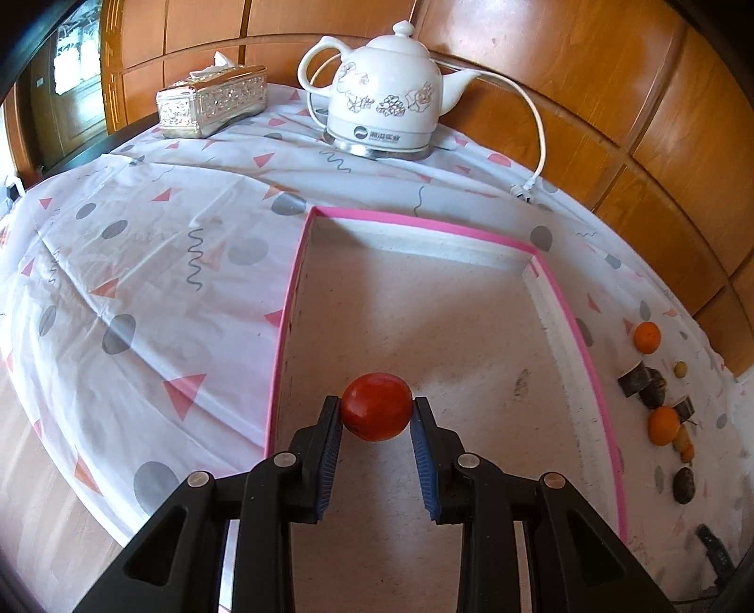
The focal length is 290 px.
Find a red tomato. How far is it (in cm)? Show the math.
Pixel: (375, 405)
Endpoints: (340, 406), (412, 406)
Size in pixels = 412 - 340 = 72 px
True size ≈ 2.9 cm
Distance from the camera = focal length × true size / size in pixels = 290 × 2.9 / 72 = 11.7 cm
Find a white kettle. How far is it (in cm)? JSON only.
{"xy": [389, 94], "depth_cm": 24.9}
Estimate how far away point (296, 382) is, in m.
0.140
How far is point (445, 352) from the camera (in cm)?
16.9
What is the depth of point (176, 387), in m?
0.125
